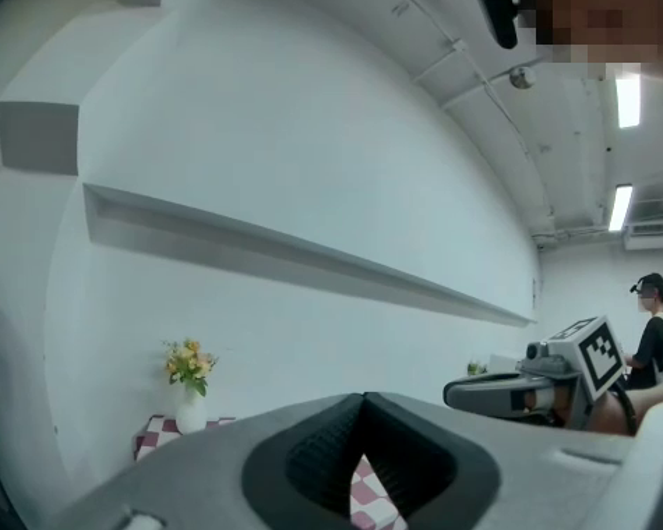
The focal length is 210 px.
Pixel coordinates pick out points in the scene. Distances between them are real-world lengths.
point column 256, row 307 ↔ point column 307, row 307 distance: 21.9 centimeters
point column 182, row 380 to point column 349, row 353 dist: 72.0 centimeters
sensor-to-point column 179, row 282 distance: 69.3 centimeters
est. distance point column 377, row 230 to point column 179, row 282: 82.4 centimeters
